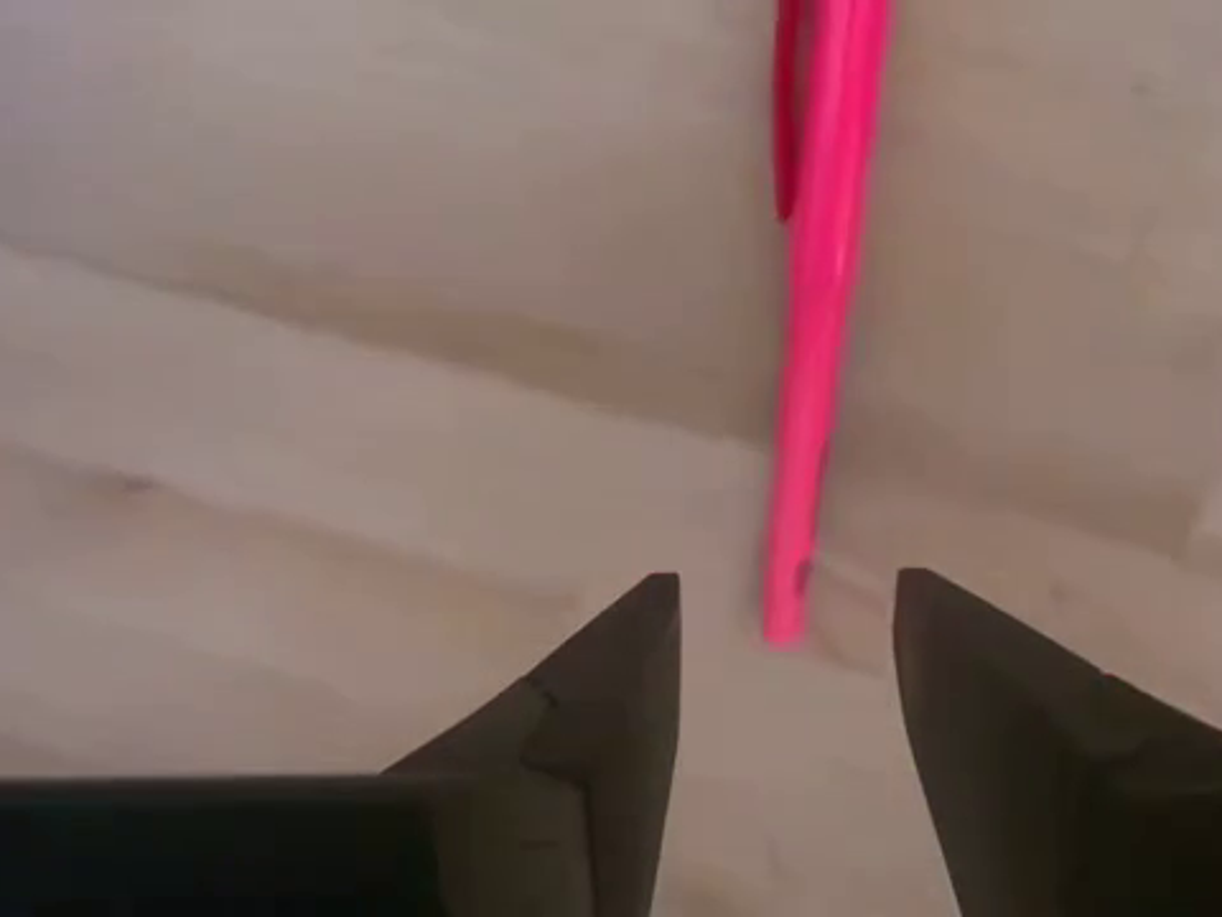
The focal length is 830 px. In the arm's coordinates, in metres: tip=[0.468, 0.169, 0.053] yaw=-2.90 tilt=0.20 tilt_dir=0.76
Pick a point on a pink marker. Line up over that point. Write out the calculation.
Pink marker: pixel (821, 161)
Going straight down, the gripper lands at: (818, 451)
Gap right in the image ~ -0.002 m
Gap up in the image ~ 0.051 m
Image right, in the arm's axes = (cos(yaw), sin(yaw)) = (cos(-2.90), sin(-2.90)) = (-0.971, -0.239)
Image up, in the arm's axes = (-sin(yaw), cos(yaw)) = (0.239, -0.971)
Move = gap right * image right + gap up * image up = -0.002 * (-0.971, -0.239) + 0.051 * (0.239, -0.971) = (0.014, -0.049) m
New position = tip + move = (0.468, 0.169) + (0.014, -0.049) = (0.482, 0.120) m
Length of the move = sqrt(0.014**2 + (-0.049)**2) = 0.051 m
Already lined up (within 0.02 m)? 0.051 >= 0.02, so no
